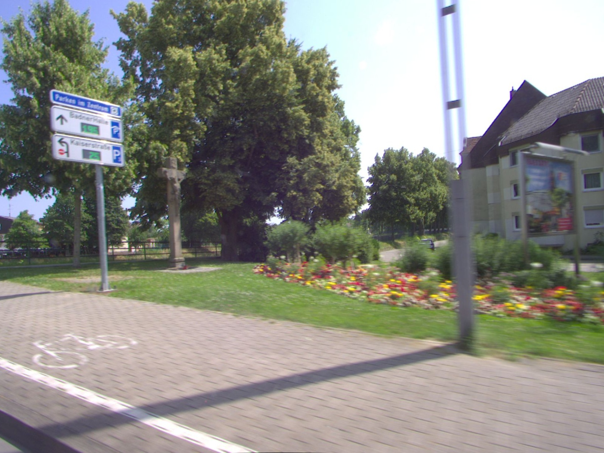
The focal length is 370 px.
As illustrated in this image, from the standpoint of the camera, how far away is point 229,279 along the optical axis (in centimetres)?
966

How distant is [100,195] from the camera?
1278cm

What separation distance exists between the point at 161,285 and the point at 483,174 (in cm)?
4327

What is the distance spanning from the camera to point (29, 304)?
6417mm

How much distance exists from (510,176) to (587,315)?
1283 inches

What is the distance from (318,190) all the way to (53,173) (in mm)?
13241

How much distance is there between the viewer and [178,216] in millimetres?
13690

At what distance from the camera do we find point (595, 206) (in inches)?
1152

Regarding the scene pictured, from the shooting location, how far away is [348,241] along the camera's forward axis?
994cm

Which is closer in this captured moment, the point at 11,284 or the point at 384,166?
the point at 11,284

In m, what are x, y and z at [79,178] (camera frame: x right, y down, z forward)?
(-6.76, -1.40, 10.86)

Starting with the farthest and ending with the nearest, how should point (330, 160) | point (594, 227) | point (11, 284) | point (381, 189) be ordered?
point (381, 189) > point (594, 227) > point (330, 160) > point (11, 284)

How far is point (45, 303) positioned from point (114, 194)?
301 inches

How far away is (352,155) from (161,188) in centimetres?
2085

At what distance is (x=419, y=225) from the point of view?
74889 millimetres

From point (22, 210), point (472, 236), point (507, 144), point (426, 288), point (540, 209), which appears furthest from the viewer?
point (22, 210)

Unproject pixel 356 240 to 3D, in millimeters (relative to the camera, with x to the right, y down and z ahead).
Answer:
(1443, 367, 10098)

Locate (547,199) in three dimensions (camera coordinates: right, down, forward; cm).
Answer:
(614, -65, 974)

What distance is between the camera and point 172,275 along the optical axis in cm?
1023

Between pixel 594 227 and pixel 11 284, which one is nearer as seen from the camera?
pixel 11 284

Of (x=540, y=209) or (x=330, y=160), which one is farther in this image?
(x=330, y=160)

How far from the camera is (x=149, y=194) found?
54.4 feet

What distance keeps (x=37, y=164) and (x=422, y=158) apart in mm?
61291
